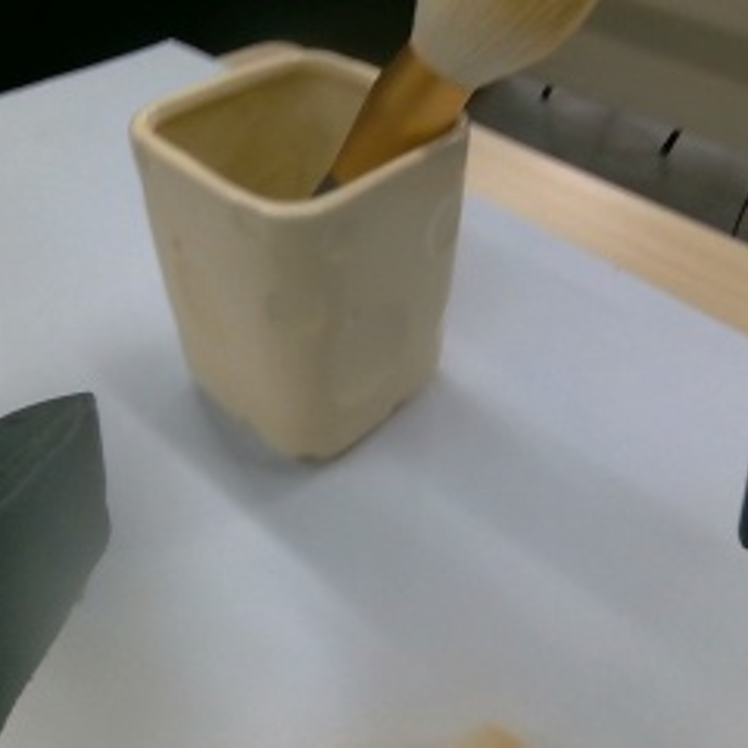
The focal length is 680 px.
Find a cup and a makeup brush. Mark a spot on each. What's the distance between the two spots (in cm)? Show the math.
Cup: pixel (306, 275), depth: about 17.8 cm
Makeup brush: pixel (478, 38), depth: about 16.4 cm
Difference across the image: about 7.0 cm
Depth difference = 17.8 - 16.4 = 1.4 cm
Total distance = sqrt(difference across the image^2 + depth difference^2) = sqrt(7.0^2 + 1.4^2) = 7.1 cm
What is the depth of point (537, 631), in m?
0.203
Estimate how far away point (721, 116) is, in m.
1.249
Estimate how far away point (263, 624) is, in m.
0.204
